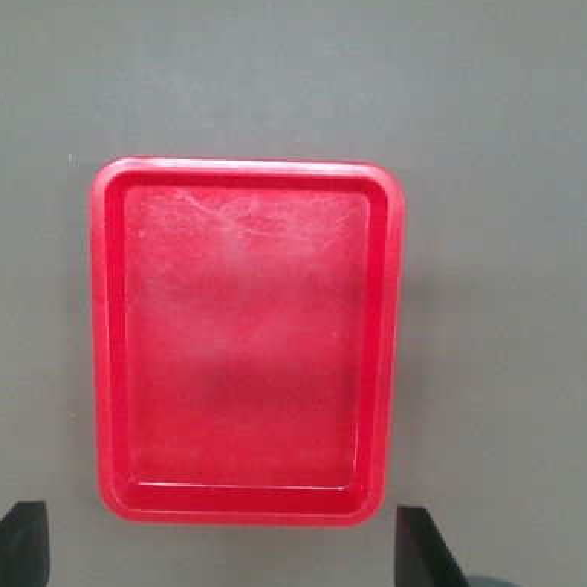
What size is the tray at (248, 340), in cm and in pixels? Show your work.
Physical span ≈ 33.0 cm
Edge pixels: (239, 523), (248, 161)
Span in the image = √((248 - 239)² + (523 - 161)²) = 362 px
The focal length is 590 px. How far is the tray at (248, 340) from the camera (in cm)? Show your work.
Depth = focal length · physical span / span in the image = 590 · 33.0 / 362 = 53.8 cm
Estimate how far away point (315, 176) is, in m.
0.497
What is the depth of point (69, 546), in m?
0.590
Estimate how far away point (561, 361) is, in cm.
55.0
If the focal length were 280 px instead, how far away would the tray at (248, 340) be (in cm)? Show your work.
Depth = focal length · physical span / span in the image = 280 · 33.0 / 362 = 25.5 cm
